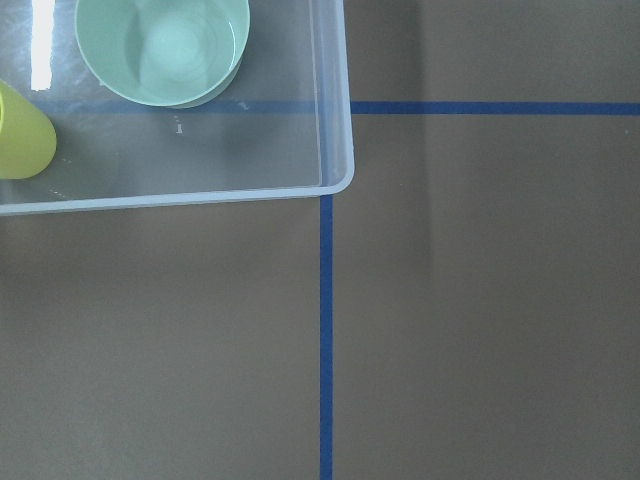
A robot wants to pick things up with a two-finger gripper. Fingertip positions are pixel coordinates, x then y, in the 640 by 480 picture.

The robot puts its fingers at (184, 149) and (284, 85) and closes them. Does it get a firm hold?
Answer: No

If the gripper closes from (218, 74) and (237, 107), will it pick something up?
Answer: Yes

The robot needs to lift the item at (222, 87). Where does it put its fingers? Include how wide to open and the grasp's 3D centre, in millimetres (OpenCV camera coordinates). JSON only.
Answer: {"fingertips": [[211, 77], [238, 107]], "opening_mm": 30, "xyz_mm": [-72, -113, 350]}

